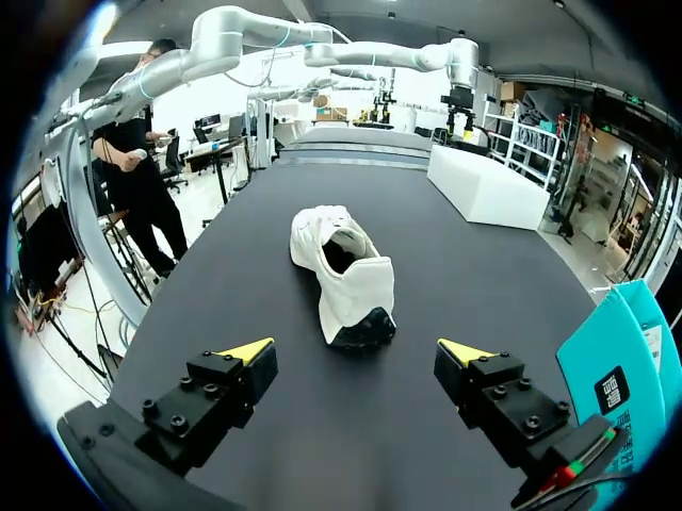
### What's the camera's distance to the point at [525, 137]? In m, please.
Maybe 2.461 m.

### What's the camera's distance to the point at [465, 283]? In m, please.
Maybe 0.365 m.

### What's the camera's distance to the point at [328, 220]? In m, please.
Maybe 0.278 m.

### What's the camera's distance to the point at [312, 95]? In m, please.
Maybe 1.366 m.

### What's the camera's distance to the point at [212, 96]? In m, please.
Maybe 3.073 m.

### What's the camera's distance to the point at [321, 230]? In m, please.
Maybe 0.267 m.

